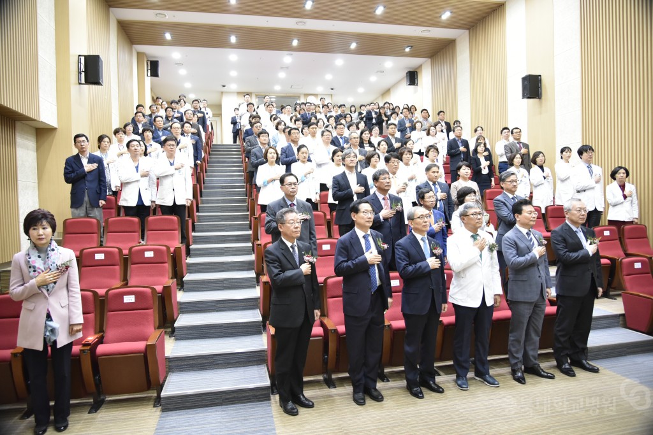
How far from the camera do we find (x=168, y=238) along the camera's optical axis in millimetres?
4328

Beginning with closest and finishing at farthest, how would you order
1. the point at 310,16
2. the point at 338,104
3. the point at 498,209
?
the point at 498,209 < the point at 310,16 < the point at 338,104

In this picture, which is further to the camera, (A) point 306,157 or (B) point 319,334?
(A) point 306,157

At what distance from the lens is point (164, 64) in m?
11.3

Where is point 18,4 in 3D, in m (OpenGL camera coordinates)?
(-3.57, 2.48, -4.68)

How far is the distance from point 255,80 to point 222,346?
11.7 m

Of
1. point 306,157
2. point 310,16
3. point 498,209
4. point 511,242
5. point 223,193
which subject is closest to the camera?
point 511,242

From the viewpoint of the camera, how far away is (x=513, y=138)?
6918 mm

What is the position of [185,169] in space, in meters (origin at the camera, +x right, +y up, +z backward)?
(-1.66, 0.56, -4.75)

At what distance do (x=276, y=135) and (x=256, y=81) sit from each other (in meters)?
7.79

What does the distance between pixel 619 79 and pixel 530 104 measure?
5.46ft

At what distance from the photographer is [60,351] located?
2.50 metres

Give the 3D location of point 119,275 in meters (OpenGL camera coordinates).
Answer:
(-1.82, -0.51, -3.55)

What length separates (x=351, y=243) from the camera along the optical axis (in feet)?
8.88

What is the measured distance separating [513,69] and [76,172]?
24.4ft

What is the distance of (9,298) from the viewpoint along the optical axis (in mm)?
2850

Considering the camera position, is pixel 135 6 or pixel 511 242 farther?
pixel 135 6

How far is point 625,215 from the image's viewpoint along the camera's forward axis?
192 inches

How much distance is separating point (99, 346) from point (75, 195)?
90.7 inches

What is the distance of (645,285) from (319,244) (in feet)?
11.0

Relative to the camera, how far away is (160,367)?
275 cm

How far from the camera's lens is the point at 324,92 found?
49.4 feet

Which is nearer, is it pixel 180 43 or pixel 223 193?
pixel 223 193
